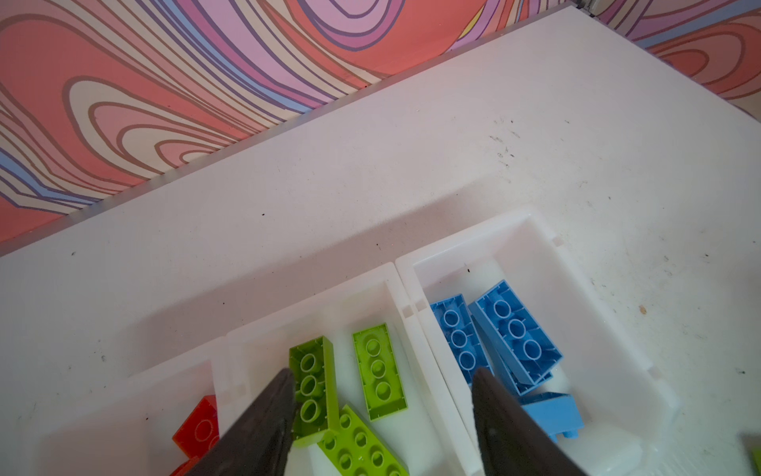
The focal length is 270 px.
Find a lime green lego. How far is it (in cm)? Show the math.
Location: (381, 382)
Edges: (360, 376), (397, 368)
Size in pixels = sqrt((397 - 360)**2 + (376 - 368)**2) = 38 px
Actual size ~ 3.1 cm
Depth = focal length * actual size / size in pixels = 270 * 3.1 / 38 = 22.0 cm
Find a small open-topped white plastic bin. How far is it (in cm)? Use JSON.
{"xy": [511, 248], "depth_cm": 24.0}
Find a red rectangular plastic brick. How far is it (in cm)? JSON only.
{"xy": [196, 435], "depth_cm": 19.8}
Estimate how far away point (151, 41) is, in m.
0.265
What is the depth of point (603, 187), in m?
0.310
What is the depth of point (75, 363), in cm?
24.7
